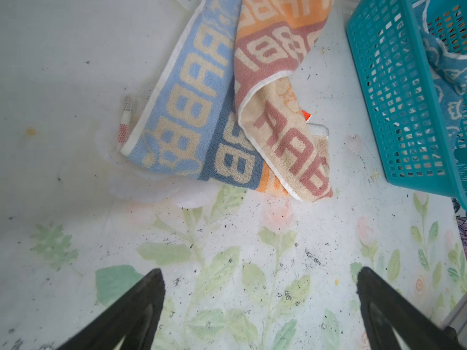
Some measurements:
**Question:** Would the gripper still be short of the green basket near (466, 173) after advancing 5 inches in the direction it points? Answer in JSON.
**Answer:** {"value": true}

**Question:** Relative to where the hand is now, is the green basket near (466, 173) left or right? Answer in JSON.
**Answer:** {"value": "right"}

